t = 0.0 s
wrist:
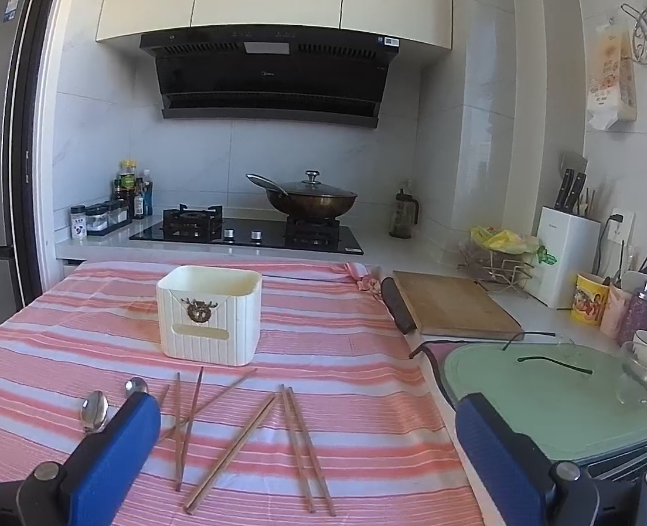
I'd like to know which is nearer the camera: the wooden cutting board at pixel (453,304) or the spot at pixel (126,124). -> the wooden cutting board at pixel (453,304)
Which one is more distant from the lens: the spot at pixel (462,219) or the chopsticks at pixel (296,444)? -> The more distant is the spot at pixel (462,219).
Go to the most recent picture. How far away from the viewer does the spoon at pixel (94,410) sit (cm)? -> Depth: 37.1 centimetres.
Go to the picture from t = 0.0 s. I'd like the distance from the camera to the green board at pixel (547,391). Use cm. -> That's 41.7 centimetres.
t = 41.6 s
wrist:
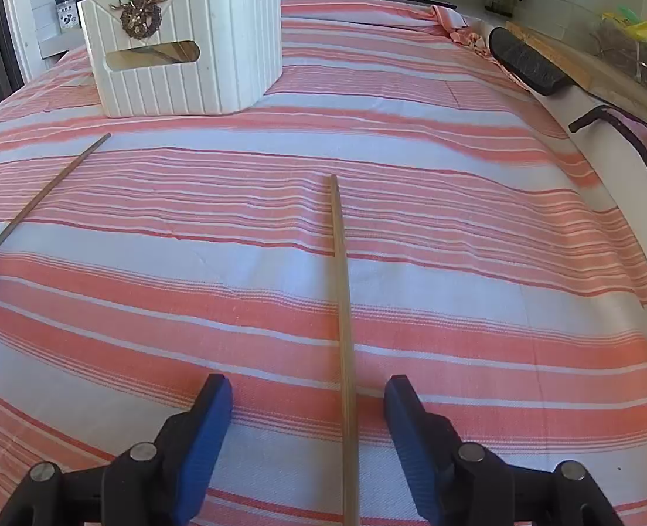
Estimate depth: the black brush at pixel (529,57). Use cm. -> 32.7 centimetres from the camera.
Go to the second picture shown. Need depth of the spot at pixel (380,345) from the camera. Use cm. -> It's roughly 13.4 centimetres from the lens.
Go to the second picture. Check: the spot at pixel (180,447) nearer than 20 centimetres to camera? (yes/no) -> yes
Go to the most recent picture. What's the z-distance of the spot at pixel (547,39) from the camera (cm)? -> Around 35.5 centimetres.
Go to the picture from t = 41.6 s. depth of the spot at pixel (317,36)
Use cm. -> Depth: 45.9 centimetres.
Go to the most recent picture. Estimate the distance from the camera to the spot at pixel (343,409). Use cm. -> Approximately 11.6 centimetres.
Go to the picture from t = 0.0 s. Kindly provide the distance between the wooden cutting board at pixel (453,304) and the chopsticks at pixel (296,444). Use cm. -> ~45.3 centimetres
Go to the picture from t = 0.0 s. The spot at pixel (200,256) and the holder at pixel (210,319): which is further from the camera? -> It would be the spot at pixel (200,256).
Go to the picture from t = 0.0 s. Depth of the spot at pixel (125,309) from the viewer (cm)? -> Roughly 69.0 centimetres.
